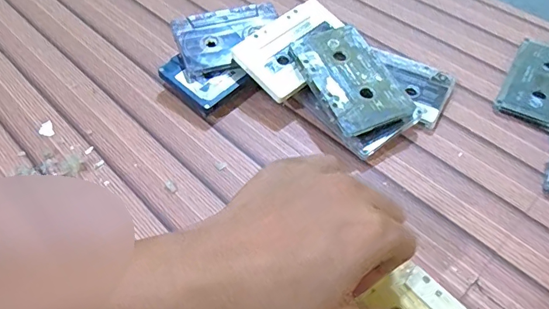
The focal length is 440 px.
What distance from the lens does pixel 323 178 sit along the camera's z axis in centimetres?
23.6

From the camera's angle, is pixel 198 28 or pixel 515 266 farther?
pixel 198 28

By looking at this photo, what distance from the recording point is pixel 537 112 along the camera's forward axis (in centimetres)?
37.5

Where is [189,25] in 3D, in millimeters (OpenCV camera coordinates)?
(-77, -117, 391)

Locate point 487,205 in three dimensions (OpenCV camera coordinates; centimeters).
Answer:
(15.4, 3.7, 32.9)

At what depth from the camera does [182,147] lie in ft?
1.16

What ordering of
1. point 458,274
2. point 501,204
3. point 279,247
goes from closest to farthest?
point 279,247 < point 458,274 < point 501,204

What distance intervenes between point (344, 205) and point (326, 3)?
0.32 meters

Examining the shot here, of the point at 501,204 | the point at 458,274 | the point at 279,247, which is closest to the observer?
the point at 279,247

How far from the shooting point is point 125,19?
0.47 metres

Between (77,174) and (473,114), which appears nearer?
(77,174)

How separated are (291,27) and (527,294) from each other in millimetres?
264

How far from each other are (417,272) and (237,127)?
0.578 feet

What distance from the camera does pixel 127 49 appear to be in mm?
432

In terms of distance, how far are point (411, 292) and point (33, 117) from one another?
1.092ft

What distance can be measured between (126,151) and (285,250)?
19.0 centimetres

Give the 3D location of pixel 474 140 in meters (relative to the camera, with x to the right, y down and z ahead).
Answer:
(0.162, -0.011, 0.368)

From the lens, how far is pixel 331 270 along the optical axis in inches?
8.38

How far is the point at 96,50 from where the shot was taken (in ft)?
1.40

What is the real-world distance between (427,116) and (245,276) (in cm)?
22.7

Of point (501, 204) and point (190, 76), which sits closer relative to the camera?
point (501, 204)

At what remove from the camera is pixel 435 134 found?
14.42 inches

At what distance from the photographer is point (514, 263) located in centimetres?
30.1
